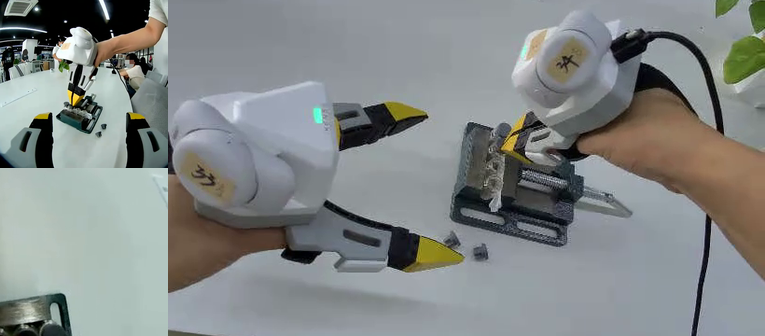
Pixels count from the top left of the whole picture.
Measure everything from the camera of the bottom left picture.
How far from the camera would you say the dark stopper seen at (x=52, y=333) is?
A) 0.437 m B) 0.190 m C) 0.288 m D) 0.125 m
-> D)
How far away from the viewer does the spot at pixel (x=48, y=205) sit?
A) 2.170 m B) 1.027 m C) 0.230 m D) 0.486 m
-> C)
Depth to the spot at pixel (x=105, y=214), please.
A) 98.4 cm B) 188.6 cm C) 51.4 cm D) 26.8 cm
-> D)
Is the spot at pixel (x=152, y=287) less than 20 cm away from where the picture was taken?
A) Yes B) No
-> B)
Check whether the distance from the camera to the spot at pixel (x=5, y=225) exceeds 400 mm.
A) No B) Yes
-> A)
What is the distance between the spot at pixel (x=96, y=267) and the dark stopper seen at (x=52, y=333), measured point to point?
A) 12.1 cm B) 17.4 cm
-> A)
